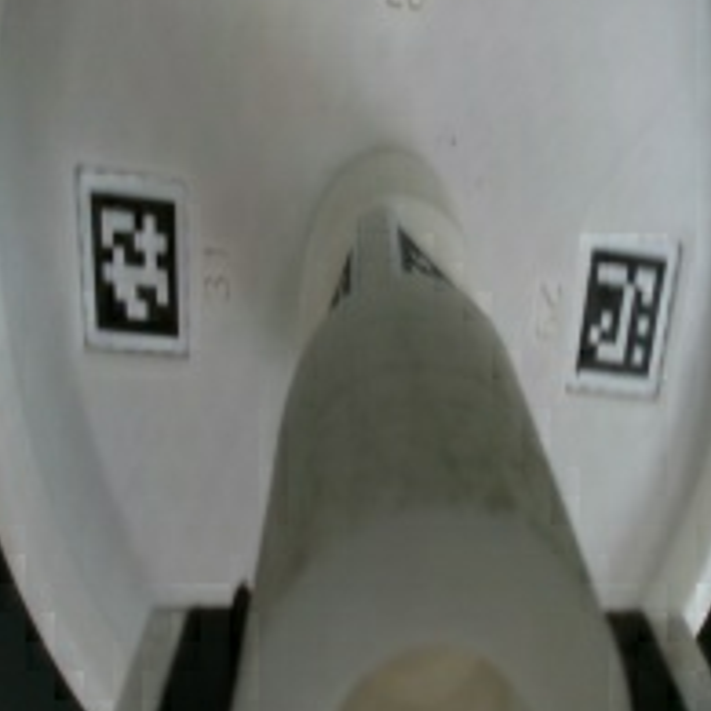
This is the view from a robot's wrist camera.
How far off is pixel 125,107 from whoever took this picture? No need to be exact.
5 inches
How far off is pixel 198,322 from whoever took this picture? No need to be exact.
6 inches
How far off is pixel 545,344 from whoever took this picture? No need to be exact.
6 inches
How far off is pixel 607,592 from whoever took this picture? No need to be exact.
7 inches
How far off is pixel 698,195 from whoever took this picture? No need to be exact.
6 inches
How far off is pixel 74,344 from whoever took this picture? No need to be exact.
6 inches
